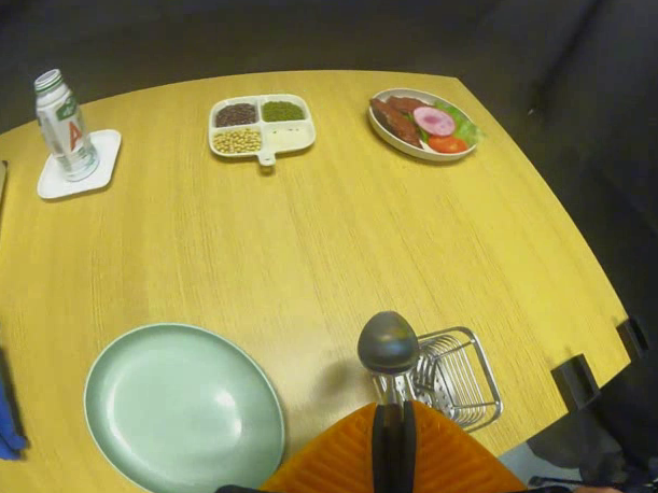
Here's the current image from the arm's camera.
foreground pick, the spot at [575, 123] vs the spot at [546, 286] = spot at [546, 286]
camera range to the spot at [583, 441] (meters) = 0.968
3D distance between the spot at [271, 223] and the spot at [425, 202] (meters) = 0.230
